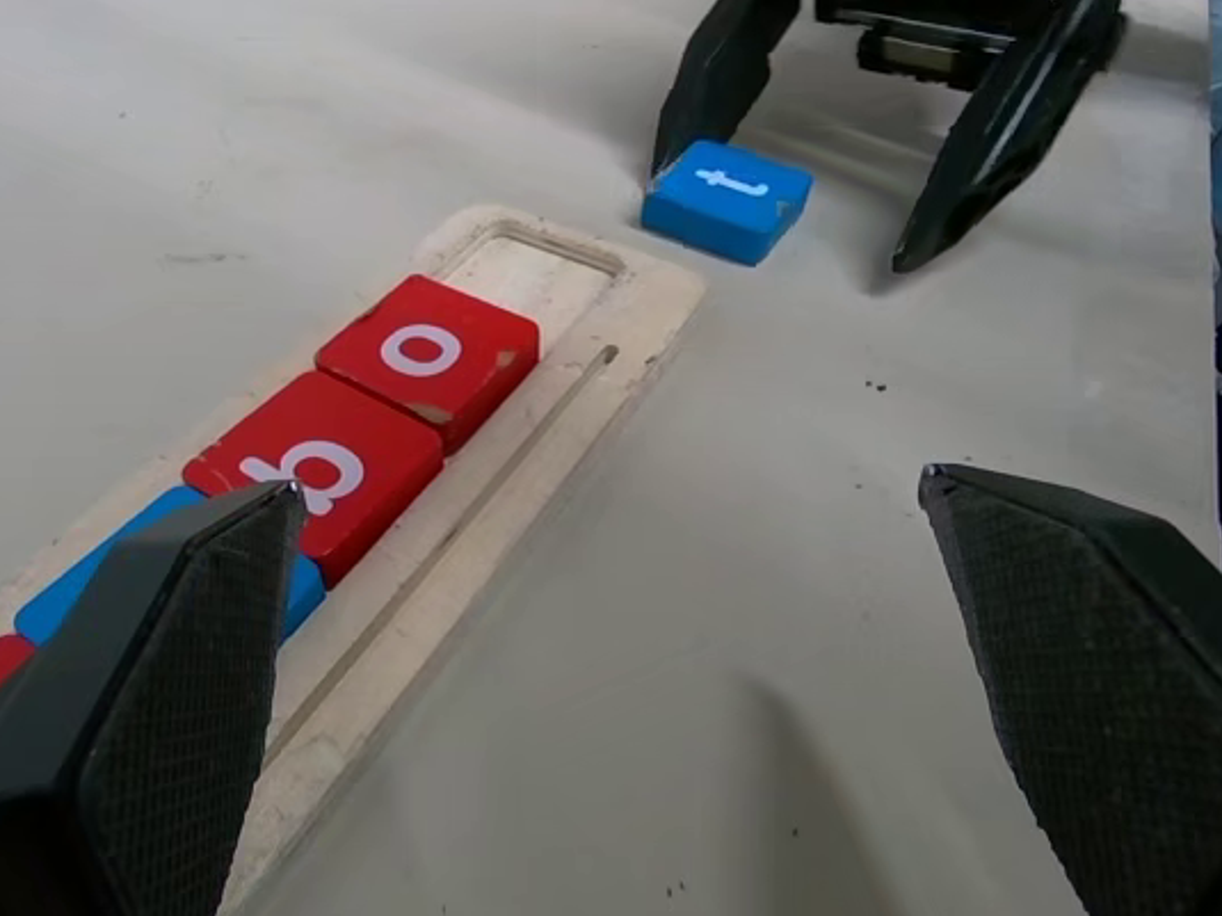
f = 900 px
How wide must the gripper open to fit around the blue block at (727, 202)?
Around 3.3 cm
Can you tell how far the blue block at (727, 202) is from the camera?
Around 20.8 cm
